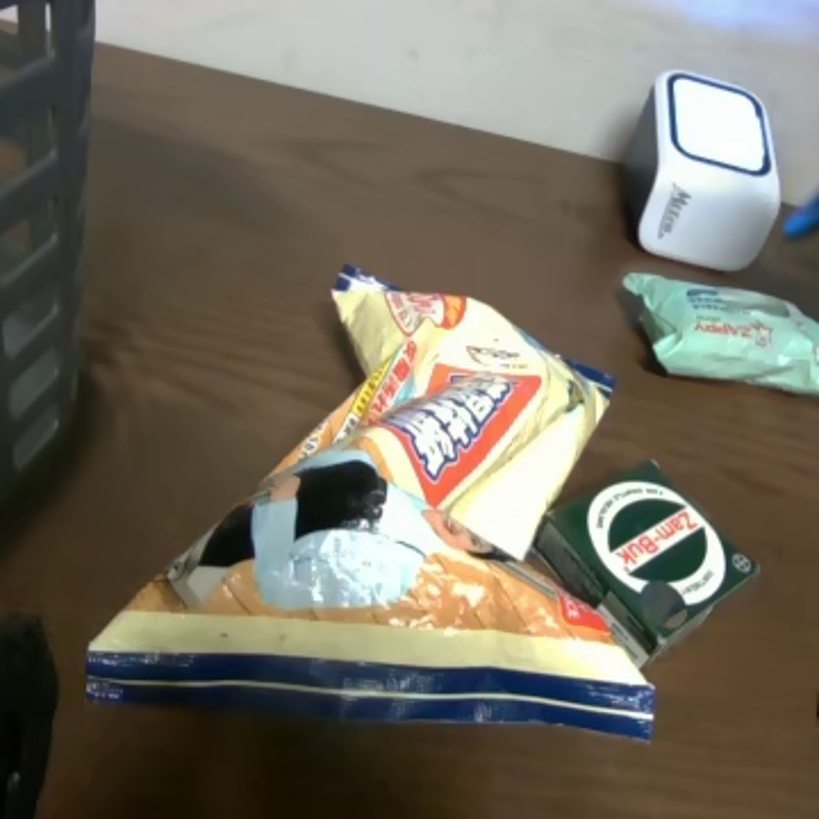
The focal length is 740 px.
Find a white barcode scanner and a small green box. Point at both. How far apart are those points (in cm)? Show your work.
White barcode scanner: at (699, 171), depth ~ 46.0 cm
Small green box: at (640, 556), depth ~ 27.2 cm
Difference in the image plane ~ 21.9 cm
Depth difference = 46.0 - 27.2 = 18.8 cm
Distance = sqrt(difference in the image plane**2 + depth difference**2) = sqrt(21.9**2 + 18.8**2) = 28.9 cm
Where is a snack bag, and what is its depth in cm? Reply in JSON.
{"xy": [731, 333], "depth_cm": 39.1}
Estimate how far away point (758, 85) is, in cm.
55.8
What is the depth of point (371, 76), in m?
0.539
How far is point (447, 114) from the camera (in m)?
0.561
